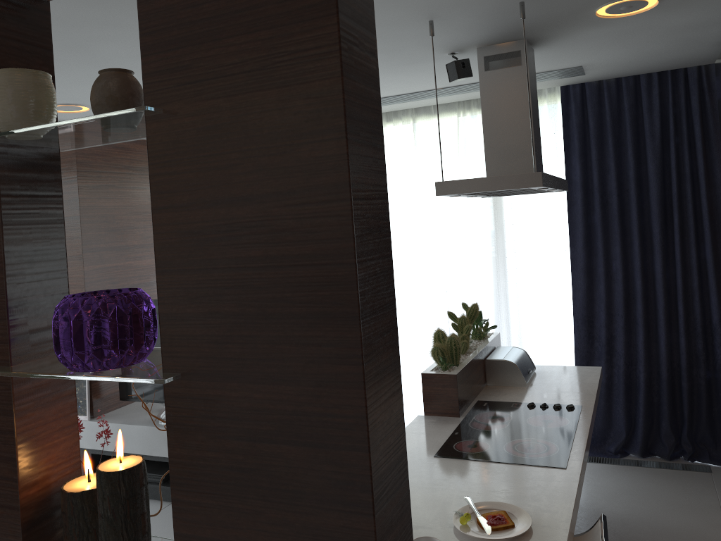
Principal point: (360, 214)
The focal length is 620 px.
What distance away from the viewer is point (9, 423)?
885 millimetres

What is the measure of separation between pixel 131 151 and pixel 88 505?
4.22 meters

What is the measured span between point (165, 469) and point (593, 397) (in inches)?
107

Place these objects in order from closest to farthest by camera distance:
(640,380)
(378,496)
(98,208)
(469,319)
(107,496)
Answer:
(378,496) → (107,496) → (469,319) → (640,380) → (98,208)

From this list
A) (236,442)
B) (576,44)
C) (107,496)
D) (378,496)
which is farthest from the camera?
(576,44)

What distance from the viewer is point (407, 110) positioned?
4.83 metres

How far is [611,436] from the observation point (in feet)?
14.1

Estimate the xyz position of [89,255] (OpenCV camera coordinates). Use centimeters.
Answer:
(-189, 28, 432)

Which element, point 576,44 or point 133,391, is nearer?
point 576,44

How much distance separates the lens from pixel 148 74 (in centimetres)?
77

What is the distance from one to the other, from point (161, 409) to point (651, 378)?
337 centimetres

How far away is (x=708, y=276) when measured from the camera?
158 inches

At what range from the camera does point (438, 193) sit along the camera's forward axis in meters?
2.65

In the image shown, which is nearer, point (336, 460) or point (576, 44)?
point (336, 460)

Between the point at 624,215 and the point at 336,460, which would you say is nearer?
the point at 336,460

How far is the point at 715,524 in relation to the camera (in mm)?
3254

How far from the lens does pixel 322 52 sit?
0.67 m

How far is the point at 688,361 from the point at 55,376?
4.16 metres

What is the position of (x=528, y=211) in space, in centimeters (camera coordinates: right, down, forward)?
(120, -2, 446)

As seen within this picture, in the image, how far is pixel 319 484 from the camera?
69 cm

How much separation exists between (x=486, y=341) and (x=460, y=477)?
4.67 ft

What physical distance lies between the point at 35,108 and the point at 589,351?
13.7ft

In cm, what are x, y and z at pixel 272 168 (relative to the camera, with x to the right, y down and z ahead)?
(-10, -5, 70)
